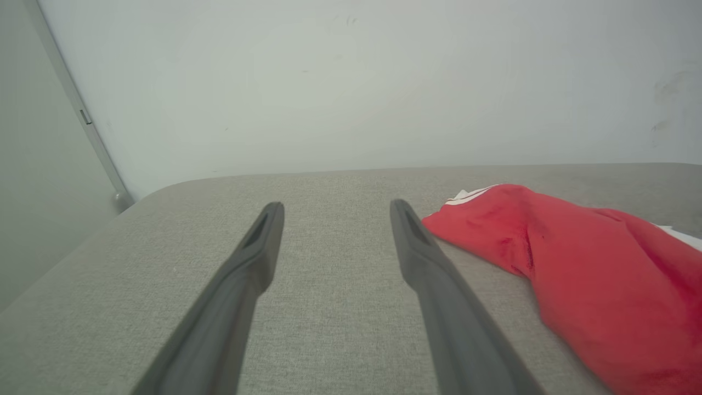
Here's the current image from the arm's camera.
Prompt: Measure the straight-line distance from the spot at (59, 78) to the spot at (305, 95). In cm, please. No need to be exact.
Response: Around 55cm.

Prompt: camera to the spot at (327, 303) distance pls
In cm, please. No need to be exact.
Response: About 24cm from the camera.

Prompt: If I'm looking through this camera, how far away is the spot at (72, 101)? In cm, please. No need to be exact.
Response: About 59cm.

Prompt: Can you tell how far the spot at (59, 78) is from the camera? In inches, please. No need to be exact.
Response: The spot at (59, 78) sits about 22in away.

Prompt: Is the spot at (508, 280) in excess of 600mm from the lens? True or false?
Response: false

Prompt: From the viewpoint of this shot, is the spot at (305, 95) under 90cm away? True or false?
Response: true

